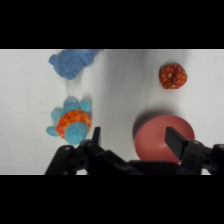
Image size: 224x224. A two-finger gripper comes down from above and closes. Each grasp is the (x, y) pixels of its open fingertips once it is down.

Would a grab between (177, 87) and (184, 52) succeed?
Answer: No

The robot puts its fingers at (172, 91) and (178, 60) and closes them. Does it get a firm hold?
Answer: Yes

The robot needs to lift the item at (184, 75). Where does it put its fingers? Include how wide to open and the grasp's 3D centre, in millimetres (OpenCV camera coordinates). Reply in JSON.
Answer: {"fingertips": [[169, 92], [173, 59]], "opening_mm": 89, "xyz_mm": [163, -102, 335]}

